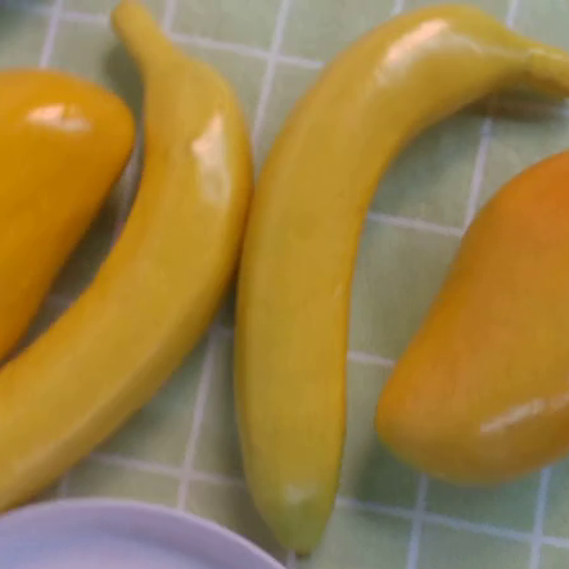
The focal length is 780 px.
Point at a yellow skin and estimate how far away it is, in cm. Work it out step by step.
Position in the image: (59, 398)
Edge pixels: (43, 487), (203, 64)
Span in pixels = sqrt((203 - 43)^2 + (487 - 64)^2) = 452 px
Real span: about 14.5 cm
Depth = focal length * real span / span in pixels = 780 * 14.5 / 452 = 25.0 cm
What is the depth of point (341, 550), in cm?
26.3
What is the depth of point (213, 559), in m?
0.251
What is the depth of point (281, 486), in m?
0.233
